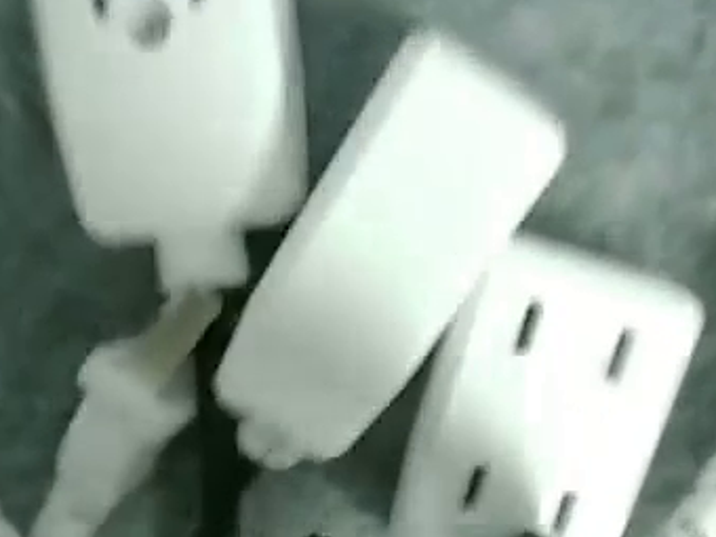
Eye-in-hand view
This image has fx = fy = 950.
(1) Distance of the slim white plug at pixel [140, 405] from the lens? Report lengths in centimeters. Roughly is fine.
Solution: ~12 centimeters.
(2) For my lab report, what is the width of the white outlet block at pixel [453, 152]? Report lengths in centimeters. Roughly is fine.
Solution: ~2 centimeters.
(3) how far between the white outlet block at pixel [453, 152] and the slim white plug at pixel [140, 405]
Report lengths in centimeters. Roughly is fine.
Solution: ~5 centimeters.
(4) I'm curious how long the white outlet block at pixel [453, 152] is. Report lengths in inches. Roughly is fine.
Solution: ~2 inches.
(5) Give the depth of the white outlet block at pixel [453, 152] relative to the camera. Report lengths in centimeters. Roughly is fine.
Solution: ~12 centimeters.
